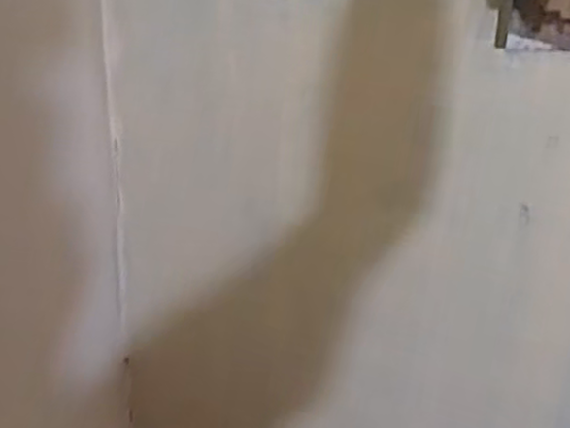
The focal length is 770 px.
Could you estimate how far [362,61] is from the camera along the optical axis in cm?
59.7

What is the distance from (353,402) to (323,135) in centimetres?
28.8

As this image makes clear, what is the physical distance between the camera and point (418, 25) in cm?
57.4

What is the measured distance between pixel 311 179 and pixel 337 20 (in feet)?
0.489

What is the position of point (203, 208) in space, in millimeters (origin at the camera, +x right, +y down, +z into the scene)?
(-77, -6, 717)

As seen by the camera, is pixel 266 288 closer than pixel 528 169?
No

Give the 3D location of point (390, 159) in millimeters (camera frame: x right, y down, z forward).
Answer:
(86, -46, 641)

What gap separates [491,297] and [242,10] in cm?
32.1

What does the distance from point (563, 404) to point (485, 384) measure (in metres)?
0.064

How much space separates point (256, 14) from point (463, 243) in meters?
0.256

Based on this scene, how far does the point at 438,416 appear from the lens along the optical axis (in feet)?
2.494

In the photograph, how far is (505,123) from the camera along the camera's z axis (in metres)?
0.597

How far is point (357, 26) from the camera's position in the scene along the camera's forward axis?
58.4cm

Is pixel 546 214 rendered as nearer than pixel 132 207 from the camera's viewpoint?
Yes

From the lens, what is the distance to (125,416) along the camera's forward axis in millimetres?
842

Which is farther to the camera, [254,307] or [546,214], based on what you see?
[254,307]

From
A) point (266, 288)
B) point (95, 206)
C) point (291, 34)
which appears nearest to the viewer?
point (291, 34)

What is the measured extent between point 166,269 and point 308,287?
0.141 metres

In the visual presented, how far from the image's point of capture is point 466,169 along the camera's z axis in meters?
0.626

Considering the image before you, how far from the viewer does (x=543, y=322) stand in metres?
0.677

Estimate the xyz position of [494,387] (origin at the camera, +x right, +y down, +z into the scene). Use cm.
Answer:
(18.3, 15.1, 72.5)

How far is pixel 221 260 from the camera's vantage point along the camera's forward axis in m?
0.743

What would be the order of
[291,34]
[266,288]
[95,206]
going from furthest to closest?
[266,288] > [95,206] > [291,34]
